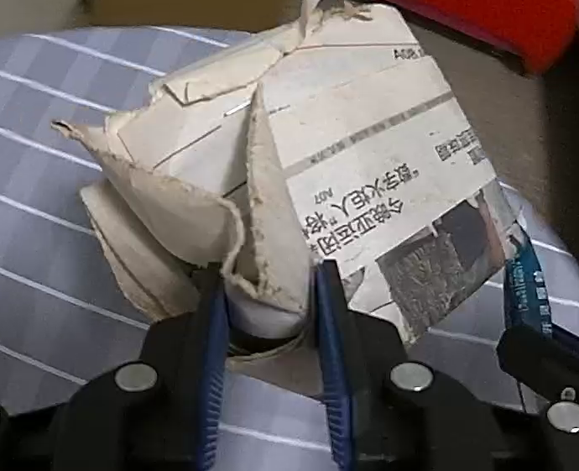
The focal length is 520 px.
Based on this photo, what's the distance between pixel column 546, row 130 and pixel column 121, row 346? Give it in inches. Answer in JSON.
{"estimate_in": 56.8}
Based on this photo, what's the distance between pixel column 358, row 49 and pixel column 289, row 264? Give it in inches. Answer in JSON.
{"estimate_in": 3.4}
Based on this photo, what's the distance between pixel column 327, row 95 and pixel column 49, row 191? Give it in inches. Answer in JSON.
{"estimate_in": 5.9}
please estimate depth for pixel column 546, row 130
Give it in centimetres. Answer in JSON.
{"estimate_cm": 135.1}
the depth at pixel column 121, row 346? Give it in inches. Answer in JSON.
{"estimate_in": 8.5}
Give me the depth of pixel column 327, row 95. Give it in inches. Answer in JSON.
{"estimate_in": 6.4}
